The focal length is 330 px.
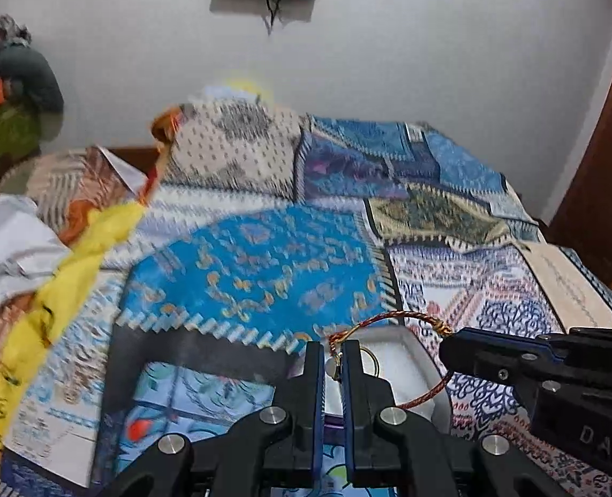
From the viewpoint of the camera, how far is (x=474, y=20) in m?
1.118

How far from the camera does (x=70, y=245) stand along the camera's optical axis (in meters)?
0.574

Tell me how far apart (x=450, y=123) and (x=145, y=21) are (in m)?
1.499

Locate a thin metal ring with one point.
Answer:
[371, 356]

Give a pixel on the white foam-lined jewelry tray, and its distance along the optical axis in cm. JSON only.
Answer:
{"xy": [408, 369], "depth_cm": 19.9}

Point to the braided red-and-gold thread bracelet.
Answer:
(402,318)

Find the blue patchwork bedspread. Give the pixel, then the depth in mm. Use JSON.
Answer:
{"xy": [253, 266], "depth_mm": 271}

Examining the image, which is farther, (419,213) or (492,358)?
(419,213)

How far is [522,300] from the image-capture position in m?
0.243

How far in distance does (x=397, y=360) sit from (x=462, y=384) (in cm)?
5.8

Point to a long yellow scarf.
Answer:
(39,309)

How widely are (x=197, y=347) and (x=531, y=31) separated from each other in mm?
1952

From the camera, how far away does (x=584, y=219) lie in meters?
1.503

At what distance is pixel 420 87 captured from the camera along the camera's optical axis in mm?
1343

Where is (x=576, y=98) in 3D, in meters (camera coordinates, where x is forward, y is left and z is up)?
(1.350, -1.628, 0.976)

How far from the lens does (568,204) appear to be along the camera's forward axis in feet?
5.457

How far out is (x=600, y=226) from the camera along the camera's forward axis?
1359 mm

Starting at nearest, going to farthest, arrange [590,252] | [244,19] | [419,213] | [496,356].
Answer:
[496,356], [419,213], [244,19], [590,252]

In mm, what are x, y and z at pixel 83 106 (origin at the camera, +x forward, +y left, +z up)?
(1147, 1028, 656)

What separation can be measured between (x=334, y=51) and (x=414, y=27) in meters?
0.379

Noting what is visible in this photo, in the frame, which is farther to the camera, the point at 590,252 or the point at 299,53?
the point at 590,252

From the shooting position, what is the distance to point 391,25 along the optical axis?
1.149 m
